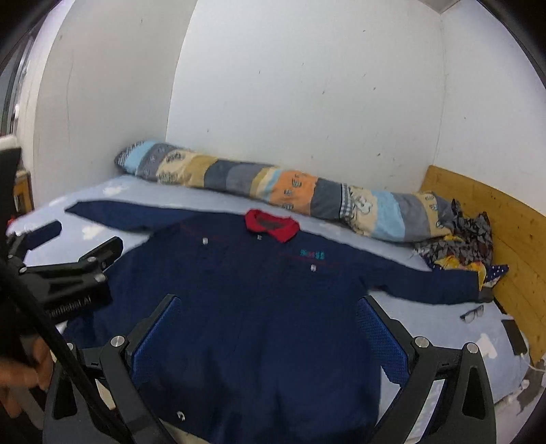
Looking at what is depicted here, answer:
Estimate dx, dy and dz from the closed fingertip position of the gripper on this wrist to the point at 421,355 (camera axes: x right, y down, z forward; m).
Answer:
(0.056, 0.009, -0.076)

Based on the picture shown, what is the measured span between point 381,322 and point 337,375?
0.808 feet

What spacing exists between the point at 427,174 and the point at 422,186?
10.1cm

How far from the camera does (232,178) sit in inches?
34.34

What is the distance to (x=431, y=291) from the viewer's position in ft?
1.546

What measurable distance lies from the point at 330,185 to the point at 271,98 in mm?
780

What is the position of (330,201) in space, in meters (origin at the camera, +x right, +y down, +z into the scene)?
(0.242, -0.131, 0.807)

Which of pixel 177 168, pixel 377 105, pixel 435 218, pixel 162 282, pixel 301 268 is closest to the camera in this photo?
pixel 162 282

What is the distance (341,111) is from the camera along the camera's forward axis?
112.8 cm

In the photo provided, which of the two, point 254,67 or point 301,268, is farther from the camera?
point 254,67

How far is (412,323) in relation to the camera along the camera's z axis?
365 millimetres

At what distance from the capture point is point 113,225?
1.596 ft

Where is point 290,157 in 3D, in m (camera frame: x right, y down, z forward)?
(0.136, -0.510, 1.324)

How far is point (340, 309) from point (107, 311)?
42.8cm

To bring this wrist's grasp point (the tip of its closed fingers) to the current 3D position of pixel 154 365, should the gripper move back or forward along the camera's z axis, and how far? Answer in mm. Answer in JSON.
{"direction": "back", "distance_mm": 66}

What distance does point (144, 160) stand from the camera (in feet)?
2.938

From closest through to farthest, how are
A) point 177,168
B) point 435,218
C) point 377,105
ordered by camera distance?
1. point 435,218
2. point 177,168
3. point 377,105

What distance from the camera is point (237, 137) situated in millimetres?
1306

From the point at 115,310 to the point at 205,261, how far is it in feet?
0.737

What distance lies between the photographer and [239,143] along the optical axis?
132.2 centimetres

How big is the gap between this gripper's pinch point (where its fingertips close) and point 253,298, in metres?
0.259

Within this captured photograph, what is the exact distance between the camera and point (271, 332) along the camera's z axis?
1.012 ft

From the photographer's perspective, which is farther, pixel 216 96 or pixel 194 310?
pixel 216 96

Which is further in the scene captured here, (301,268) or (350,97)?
(350,97)

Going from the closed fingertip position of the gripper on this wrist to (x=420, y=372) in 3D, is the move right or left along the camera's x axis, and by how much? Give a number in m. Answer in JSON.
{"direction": "right", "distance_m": 0.050}

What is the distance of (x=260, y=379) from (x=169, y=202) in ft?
2.289

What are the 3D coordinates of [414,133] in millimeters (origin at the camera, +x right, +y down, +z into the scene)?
(1024, -710, 1086)
